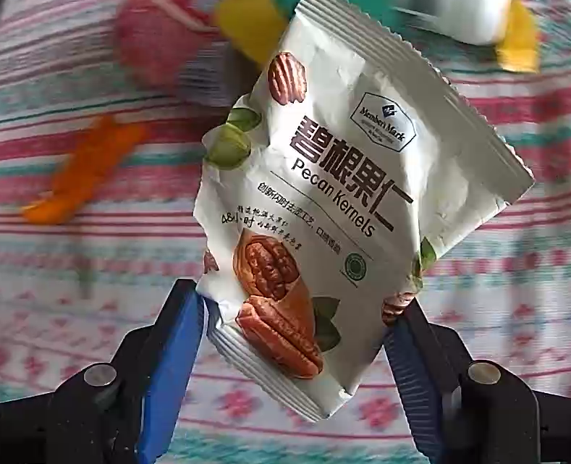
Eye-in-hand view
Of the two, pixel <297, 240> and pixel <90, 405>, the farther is pixel <297, 240>.
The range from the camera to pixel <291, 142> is 0.11 meters.
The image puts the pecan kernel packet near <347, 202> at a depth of 0.11 meters.
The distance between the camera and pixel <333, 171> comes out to 0.11 meters.
